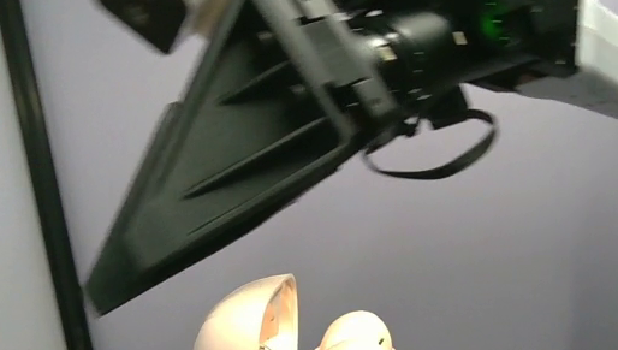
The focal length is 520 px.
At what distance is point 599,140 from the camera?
23.68 inches

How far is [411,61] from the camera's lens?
0.235m

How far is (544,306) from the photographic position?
635 millimetres

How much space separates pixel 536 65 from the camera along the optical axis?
0.276 m

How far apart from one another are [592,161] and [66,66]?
0.769m

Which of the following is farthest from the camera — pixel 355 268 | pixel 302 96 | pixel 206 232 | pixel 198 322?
pixel 198 322

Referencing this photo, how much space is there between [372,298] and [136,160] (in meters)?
0.407

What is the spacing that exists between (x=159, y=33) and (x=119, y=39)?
63.8cm

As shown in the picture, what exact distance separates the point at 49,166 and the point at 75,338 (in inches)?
10.82

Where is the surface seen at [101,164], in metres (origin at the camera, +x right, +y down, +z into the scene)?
(-0.317, -0.017, 0.832)

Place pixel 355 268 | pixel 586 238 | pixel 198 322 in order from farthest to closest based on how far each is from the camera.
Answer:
pixel 198 322 → pixel 355 268 → pixel 586 238

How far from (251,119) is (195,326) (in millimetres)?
693

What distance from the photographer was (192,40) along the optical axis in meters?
0.765

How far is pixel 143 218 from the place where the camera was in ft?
0.474

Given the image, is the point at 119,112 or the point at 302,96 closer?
the point at 302,96

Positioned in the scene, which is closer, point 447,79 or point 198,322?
point 447,79

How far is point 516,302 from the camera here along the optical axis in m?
0.646

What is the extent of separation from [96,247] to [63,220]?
0.234 feet

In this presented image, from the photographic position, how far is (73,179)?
33.53 inches

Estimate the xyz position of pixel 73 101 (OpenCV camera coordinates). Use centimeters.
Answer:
(-36.2, -11.4, 84.1)

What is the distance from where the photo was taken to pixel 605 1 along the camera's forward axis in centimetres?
59.0

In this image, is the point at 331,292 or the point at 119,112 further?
the point at 119,112

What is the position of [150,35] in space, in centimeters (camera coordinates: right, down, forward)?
(-6.6, -5.9, 22.7)
